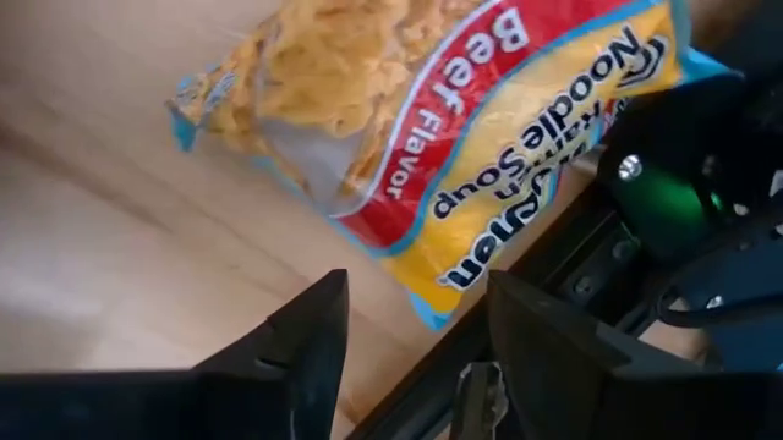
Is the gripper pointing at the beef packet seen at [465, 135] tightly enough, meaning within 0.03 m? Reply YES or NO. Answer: NO
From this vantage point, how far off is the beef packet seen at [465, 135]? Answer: The camera is 0.103 m from the beef packet seen at [465, 135].
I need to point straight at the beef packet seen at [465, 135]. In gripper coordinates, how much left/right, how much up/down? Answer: The alignment correction needed for the beef packet seen at [465, 135] in the end effector's frame is 0.009 m to the right and 0.041 m up.
